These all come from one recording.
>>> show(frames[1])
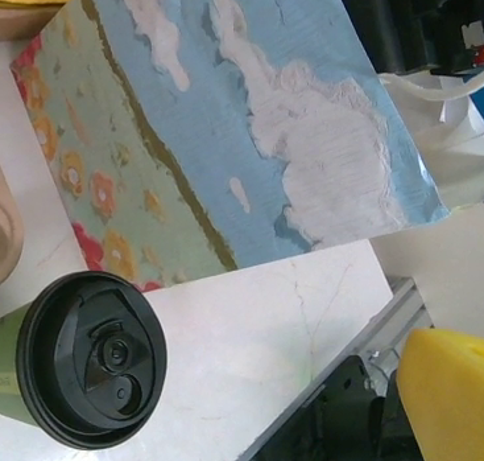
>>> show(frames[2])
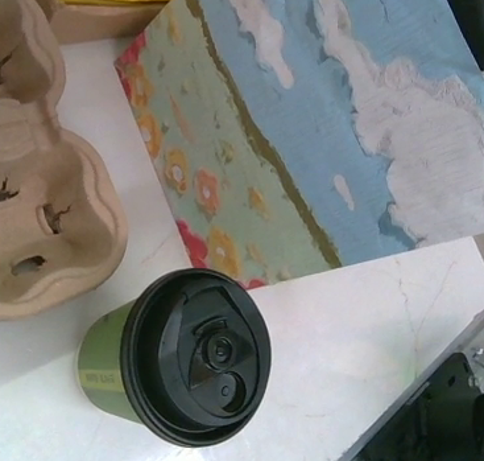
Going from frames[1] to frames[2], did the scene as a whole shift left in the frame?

no

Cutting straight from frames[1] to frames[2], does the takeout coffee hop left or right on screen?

right

